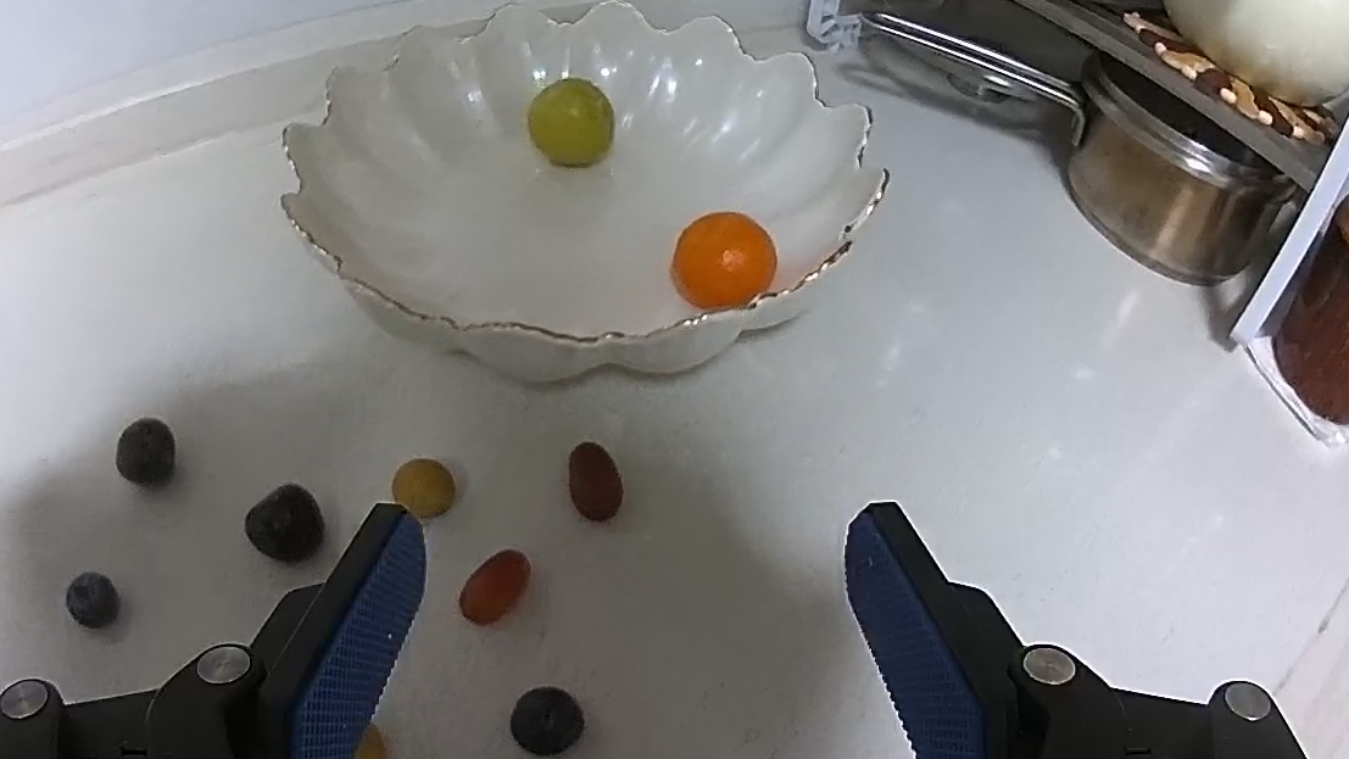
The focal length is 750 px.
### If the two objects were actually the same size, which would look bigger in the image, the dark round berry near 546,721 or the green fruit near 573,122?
The dark round berry.

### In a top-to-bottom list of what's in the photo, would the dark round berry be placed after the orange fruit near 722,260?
Yes.

